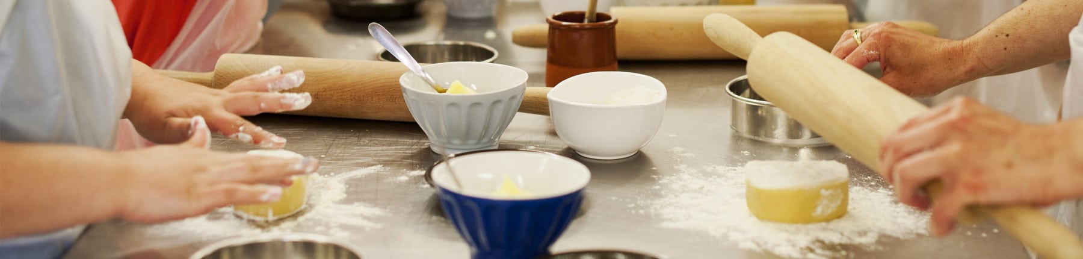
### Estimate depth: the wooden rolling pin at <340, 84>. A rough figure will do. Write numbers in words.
One hundred thirty-two centimetres

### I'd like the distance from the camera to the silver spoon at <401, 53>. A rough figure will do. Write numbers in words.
One hundred twenty-five centimetres

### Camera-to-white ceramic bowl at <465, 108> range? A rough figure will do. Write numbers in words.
One hundred nineteen centimetres

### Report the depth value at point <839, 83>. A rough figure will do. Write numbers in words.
One hundred six centimetres

